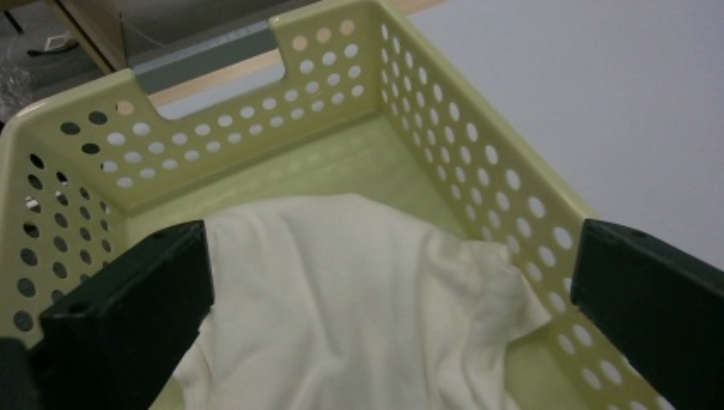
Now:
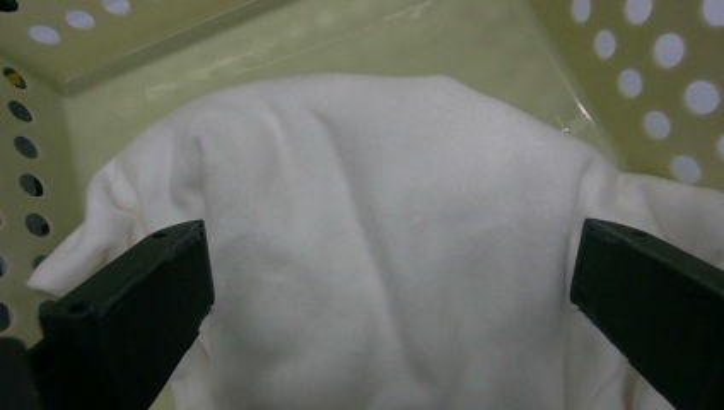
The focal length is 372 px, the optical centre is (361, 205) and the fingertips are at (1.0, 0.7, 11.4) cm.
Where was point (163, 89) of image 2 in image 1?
[189, 211]
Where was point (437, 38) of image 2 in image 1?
[359, 174]
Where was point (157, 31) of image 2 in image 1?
[190, 177]
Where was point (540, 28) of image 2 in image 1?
[417, 166]
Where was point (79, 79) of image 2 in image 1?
[137, 207]
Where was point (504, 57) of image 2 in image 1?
[398, 182]
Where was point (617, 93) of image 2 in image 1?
[453, 198]
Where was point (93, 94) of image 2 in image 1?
[145, 216]
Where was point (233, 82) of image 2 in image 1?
[234, 204]
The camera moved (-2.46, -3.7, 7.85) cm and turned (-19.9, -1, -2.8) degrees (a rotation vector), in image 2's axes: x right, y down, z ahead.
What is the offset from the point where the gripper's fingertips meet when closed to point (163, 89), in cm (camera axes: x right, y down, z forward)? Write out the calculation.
Same point in image 1: (189, 211)
Lens distortion: small
Corrected for the turn = (189, 211) rotated by (19.9, 1, 2.8) degrees = (190, 69)
Shift in x = 190 − 163 = 27 px
Pixels from centre = 190 − 361 = -171 px
Depth = (focal length × move right − pixels from centre × move ahead) / shift = (372 × (-2.46) − (-171) × 7.85) / 27 = (-915.12 − (-1342.35)) / 27 = 427.23 / 27 = 15.8 cm
Right of the camera = (x − centre x) × depth / focal length = (163 − 361) × 15.8 / 372 = -8.4 cm
Down from the camera = (y − centre y) × depth / focal length = (89 − 205) × 15.8 / 372 = -4.9 cm
From the fingertips = (right, down, depth) − fingertips = (-8.4, -4.9, 15.8) − (1.0, 0.7, 11.4) = (-9.4, -5.6, 4.4) cm
Would closing now pinch that exact spot? no
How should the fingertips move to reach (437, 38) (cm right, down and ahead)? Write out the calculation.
Same point in image 1: (359, 174)
Lens distortion: small
Corrected for the turn = (359, 174) rotated by (19.9, 1, 2.8) degrees = (371, 34)
Shift in x = 371 − 437 = -66 px
Pixels from centre = 371 − 361 = 10 px
Depth = (focal length × move right − pixels from centre × move ahead) / shift = (372 × (-2.46) − 10 × 7.85) / (-66) = (-915.12 − 78.5) / (-66) = -993.62 / (-66) = 15.1 cm
Right of the camera = (x − centre x) × depth / focal length = (437 − 361) × 15.1 / 372 = 3.1 cm
Down from the camera = (y − centre y) × depth / focal length = (38 − 205) × 15.1 / 372 = -6.8 cm
From the fingertips = (right, down, depth) − fingertips = (3.1, -6.8, 15.1) − (1.0, 0.7, 11.4) = (2.1, -7.5, 3.7) cm
Would closing now pinch that exact spot? no
